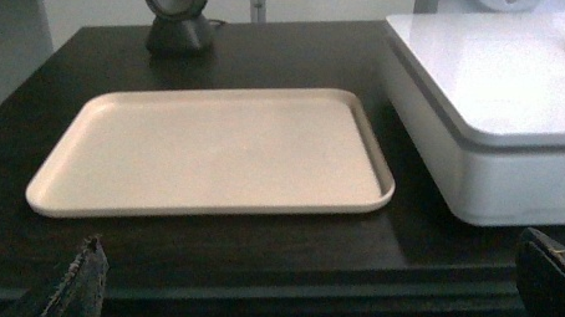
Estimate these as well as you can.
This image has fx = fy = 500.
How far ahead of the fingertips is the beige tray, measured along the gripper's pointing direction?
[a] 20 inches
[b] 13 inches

[b] 13 inches

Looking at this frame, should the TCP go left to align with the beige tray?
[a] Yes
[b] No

[a] Yes

